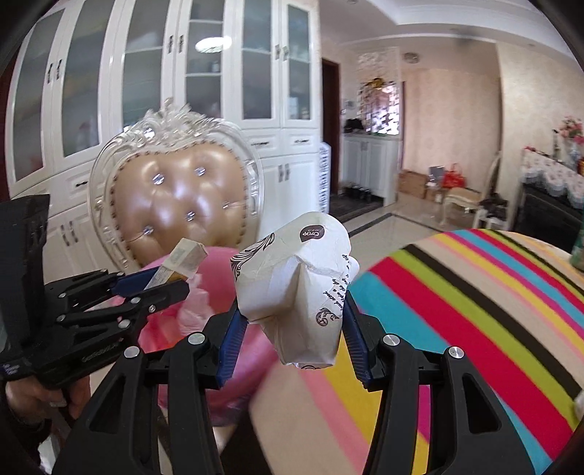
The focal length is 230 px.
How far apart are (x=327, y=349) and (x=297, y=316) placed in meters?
0.021

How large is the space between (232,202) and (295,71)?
1364 millimetres

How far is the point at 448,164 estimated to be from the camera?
298.3cm

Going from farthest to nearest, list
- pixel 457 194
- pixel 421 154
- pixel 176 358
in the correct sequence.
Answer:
pixel 421 154, pixel 457 194, pixel 176 358

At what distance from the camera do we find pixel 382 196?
2.955 meters

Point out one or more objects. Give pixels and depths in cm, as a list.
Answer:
- bin (215, 278): 34.7 cm
- crumpled white paper cup (292, 289): 9.7 cm

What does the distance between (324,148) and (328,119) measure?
4.381ft

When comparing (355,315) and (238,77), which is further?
(238,77)

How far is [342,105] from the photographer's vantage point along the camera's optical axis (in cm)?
281.9

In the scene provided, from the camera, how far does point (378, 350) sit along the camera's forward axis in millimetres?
71

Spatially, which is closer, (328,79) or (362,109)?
(328,79)

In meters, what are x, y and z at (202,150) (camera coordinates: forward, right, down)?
(0.567, -0.261, -0.257)

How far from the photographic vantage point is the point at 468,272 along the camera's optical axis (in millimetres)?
325

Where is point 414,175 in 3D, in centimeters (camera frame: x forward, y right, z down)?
(335.9, 207.0, -112.6)

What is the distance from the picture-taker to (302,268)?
9.8 cm

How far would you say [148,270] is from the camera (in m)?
0.166

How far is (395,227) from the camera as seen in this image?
2344 millimetres

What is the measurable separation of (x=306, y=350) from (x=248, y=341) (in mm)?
130
